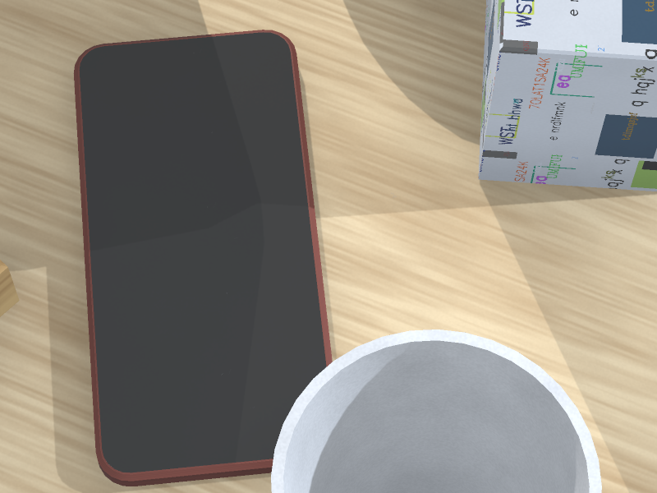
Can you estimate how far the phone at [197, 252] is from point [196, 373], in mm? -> 39 mm
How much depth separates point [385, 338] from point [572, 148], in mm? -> 99 mm
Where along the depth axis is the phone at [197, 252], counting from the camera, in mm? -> 586 mm
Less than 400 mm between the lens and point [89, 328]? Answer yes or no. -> no
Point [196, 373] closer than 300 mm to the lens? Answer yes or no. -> no
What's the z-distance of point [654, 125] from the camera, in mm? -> 567 mm
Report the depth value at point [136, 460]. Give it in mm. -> 558 mm
